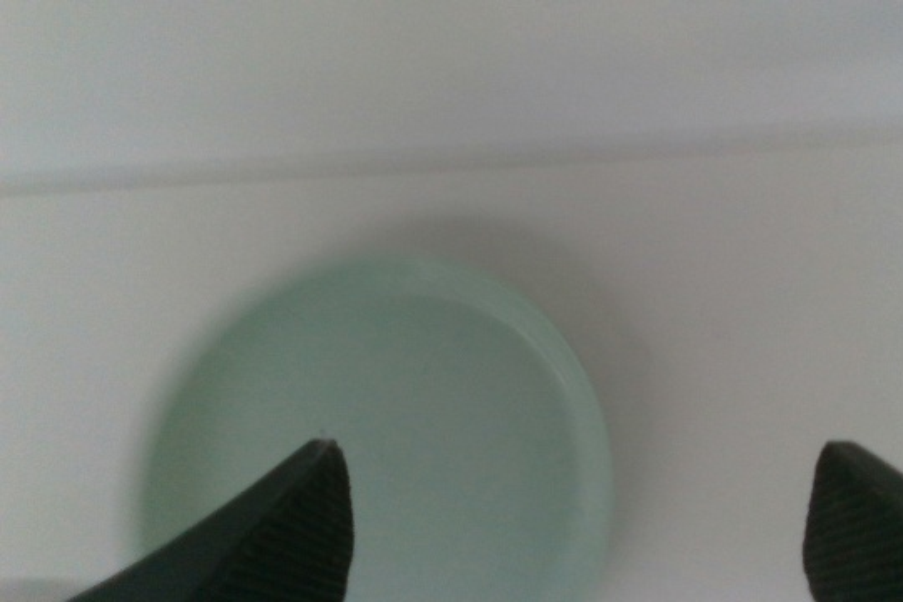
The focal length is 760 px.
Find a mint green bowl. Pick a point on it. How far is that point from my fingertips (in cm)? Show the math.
Where the fingertips would meet: at (577, 500), depth ≈ 11.9 cm
Mint green bowl: at (398, 358), depth ≈ 30.9 cm
Forward = object depth − fingertip depth = 30.9 − 11.9 = 19.0 cm
Right of the fingertips ≈ -6.2 cm
Down from the fingertips ≈ -0.7 cm
Straight-line distance = √(forward² + right² + down²) = √(19.0² + (-6.2)² + (-0.7)²) = 20.0 cm
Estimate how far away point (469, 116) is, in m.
0.31
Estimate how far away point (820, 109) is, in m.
0.31
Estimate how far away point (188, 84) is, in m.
0.31
